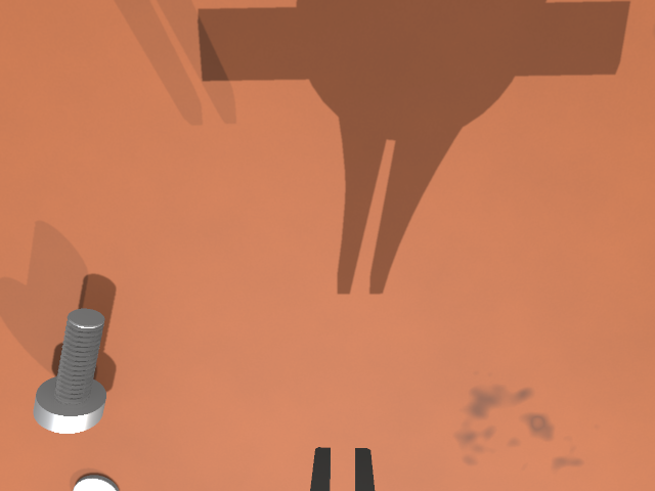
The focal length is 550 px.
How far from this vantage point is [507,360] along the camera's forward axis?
0.202 m

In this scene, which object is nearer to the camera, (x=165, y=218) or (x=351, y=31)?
(x=351, y=31)

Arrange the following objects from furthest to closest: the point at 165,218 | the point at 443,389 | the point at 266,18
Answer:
the point at 443,389 > the point at 165,218 > the point at 266,18

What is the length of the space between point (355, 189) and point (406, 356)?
2.57 inches

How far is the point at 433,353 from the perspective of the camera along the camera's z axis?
20.1cm

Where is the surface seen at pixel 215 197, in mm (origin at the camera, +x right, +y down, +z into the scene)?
(-37, -16, 182)

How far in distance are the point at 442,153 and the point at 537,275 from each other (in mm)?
55

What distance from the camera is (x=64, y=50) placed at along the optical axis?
0.548 feet

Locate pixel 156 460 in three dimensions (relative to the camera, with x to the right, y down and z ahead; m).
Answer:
(-0.068, 0.085, 0.219)

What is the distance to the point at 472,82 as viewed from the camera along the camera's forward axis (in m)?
0.169

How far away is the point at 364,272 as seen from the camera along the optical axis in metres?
0.191

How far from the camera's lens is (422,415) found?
0.210m

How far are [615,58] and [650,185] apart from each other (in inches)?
1.69

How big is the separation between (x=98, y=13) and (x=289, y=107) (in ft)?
0.202

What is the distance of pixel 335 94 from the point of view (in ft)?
0.559

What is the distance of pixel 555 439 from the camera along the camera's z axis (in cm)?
21.3

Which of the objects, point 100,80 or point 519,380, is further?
point 519,380

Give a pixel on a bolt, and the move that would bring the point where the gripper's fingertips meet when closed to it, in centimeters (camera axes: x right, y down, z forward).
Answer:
(75, 378), offset (-8.9, -1.4, 3.1)
